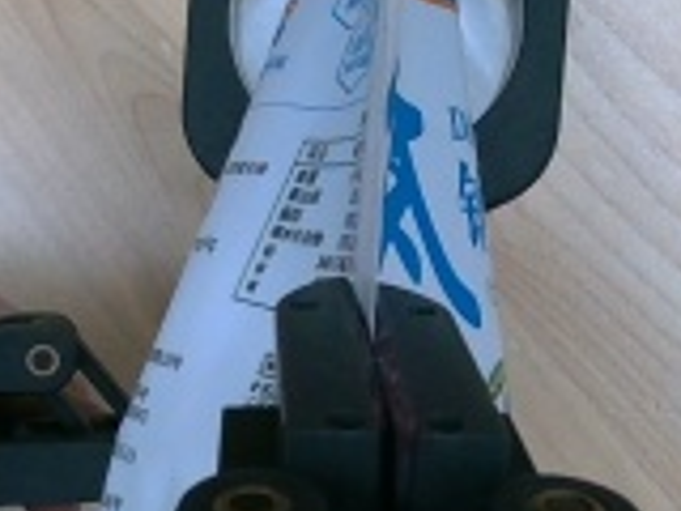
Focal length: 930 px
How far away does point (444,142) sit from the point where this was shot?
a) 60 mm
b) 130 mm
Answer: b
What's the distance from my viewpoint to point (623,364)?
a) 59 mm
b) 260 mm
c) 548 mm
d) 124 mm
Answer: b
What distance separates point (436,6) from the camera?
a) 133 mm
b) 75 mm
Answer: a
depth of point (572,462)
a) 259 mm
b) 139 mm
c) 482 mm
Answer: a
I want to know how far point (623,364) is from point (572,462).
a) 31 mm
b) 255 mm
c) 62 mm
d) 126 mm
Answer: a
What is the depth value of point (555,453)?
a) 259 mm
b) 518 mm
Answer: a
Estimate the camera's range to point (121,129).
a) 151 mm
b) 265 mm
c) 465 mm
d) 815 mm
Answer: b
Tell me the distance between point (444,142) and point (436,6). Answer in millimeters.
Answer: 19 mm
